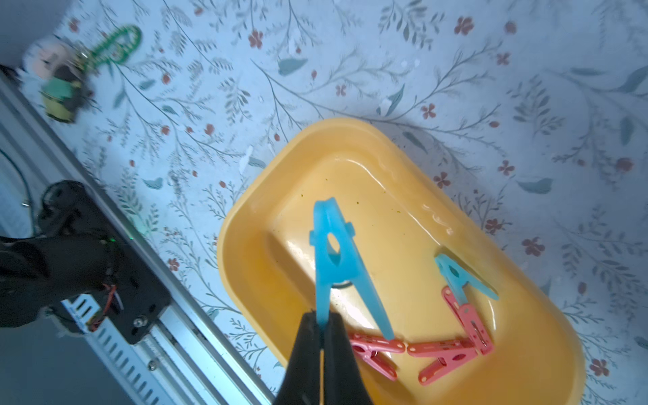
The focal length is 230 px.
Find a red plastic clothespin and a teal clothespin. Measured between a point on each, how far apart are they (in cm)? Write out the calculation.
Red plastic clothespin: pixel (464, 313), depth ≈ 19.6 cm
Teal clothespin: pixel (457, 277), depth ≈ 19.7 cm
Gap in the image plane ≈ 2.9 cm
Depth gap = 19.7 - 19.6 = 0.1 cm
Distance = sqrt(gap in the image plane^2 + depth gap^2) = sqrt(2.9^2 + 0.1^2) = 2.9 cm
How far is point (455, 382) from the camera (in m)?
0.204
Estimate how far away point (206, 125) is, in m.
0.257
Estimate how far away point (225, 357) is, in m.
0.248
